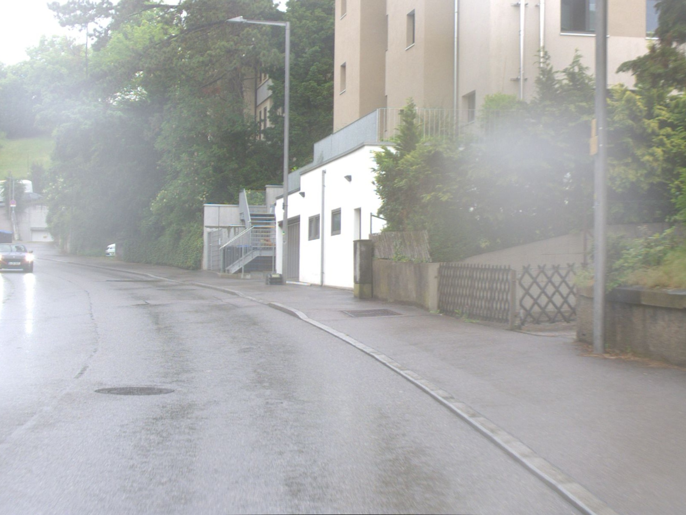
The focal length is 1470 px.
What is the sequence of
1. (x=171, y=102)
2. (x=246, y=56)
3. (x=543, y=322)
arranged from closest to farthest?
(x=543, y=322)
(x=246, y=56)
(x=171, y=102)

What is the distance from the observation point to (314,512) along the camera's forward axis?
8332 mm

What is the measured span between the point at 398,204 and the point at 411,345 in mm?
17515

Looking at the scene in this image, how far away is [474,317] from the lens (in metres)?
25.7

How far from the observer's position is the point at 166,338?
73.0ft

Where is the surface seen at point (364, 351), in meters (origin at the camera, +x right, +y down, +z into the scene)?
(0.29, 1.27, 19.94)

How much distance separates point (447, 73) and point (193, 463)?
33.8 metres

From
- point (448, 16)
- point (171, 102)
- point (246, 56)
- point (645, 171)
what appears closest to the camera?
point (645, 171)

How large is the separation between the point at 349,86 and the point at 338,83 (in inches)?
312

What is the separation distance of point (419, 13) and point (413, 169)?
51.9 ft

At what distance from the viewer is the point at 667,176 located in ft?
86.7

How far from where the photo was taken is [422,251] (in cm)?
2930

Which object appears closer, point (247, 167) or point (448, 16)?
point (448, 16)

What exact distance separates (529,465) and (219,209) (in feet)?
175

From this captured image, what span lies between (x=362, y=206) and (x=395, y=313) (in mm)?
12239

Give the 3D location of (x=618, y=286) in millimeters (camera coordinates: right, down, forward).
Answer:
(3249, 344, 17296)

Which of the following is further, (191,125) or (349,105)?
(191,125)

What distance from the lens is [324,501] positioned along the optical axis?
28.5ft

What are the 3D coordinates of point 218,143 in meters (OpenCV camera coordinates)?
(-5.50, -5.01, 65.13)

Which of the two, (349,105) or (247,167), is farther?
(247,167)

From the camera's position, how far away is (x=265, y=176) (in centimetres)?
6511

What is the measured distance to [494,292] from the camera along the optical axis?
24.4m

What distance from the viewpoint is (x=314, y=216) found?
46.4 m
